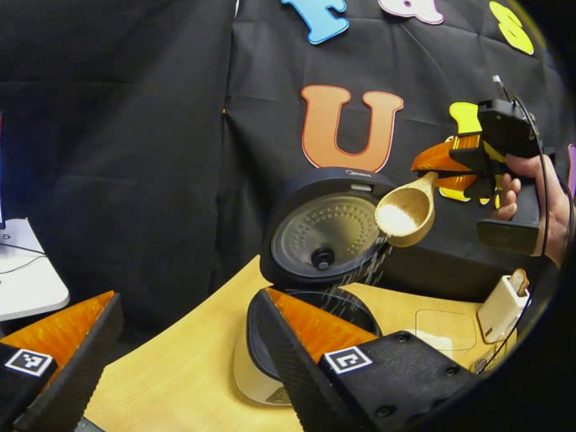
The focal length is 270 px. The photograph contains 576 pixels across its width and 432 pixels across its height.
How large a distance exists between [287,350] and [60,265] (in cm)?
88.4

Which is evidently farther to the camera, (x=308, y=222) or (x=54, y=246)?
(x=54, y=246)

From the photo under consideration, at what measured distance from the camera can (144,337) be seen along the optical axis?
36.53 inches

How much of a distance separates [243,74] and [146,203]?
617 mm

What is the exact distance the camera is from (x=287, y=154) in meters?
0.81

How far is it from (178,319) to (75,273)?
0.50 m

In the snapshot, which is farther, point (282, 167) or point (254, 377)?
point (282, 167)

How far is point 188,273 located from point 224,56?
0.94 metres

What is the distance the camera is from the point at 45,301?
0.31 m

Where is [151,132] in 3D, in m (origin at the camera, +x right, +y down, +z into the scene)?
(-0.403, -0.287, 0.686)

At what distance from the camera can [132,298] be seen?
0.82 metres

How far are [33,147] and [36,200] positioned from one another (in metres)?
0.19

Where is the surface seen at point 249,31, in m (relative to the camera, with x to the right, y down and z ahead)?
(-0.075, -0.769, 0.767)

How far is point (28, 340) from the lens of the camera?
0.185ft

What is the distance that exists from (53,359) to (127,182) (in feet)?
2.53

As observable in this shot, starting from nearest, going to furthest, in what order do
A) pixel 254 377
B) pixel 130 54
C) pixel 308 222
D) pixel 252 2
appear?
pixel 254 377
pixel 308 222
pixel 130 54
pixel 252 2

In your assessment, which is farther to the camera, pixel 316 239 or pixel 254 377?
pixel 316 239

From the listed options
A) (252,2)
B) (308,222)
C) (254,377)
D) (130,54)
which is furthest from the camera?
(252,2)

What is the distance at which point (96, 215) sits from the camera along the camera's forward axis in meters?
0.65

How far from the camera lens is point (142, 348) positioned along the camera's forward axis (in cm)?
36.0

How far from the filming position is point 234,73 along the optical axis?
2.685 feet

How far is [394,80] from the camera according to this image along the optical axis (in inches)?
25.33

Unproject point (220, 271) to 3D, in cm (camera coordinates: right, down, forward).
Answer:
(-25.2, 25.1, 100.8)
